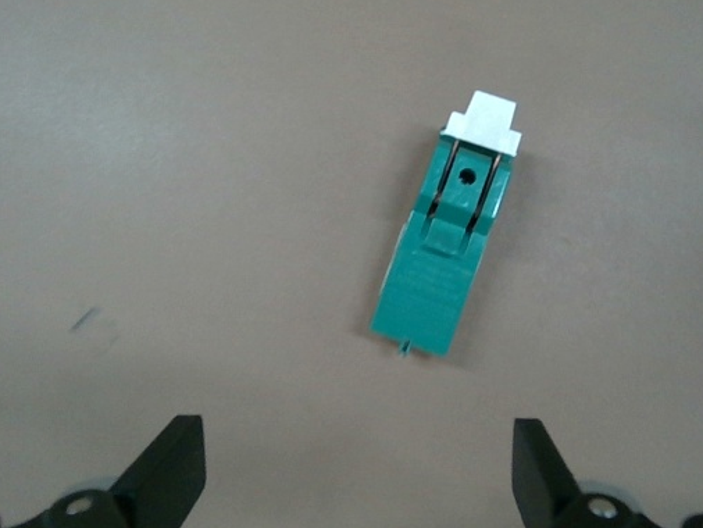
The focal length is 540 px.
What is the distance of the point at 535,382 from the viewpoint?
0.30 m

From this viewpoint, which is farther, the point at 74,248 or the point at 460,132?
the point at 74,248

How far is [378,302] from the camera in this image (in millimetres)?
283

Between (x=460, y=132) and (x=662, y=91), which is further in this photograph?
(x=662, y=91)

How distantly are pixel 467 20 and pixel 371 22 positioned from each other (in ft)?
0.20

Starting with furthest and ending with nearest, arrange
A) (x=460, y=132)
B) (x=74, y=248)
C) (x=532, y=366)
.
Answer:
(x=74, y=248) → (x=532, y=366) → (x=460, y=132)

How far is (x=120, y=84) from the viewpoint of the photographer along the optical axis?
0.34m

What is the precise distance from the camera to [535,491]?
12.5 centimetres

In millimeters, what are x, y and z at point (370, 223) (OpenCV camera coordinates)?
(12, -24, 317)

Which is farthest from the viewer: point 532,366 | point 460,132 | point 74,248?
point 74,248

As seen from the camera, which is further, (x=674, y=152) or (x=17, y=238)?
(x=17, y=238)

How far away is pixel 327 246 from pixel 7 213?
0.19 m

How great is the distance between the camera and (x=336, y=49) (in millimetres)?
327

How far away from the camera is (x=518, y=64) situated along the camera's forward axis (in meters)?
0.32

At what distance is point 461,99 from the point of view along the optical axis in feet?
1.05

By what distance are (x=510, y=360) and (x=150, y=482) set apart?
226 millimetres

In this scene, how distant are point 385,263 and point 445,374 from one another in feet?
0.24

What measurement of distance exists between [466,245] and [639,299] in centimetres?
11.4

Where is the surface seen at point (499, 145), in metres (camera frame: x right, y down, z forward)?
(0.075, -0.060, 0.266)

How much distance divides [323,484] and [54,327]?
0.18 m

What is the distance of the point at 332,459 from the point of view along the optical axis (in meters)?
0.31

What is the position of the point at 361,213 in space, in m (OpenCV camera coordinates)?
(0.007, -0.030, 0.318)

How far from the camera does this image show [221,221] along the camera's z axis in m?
0.32
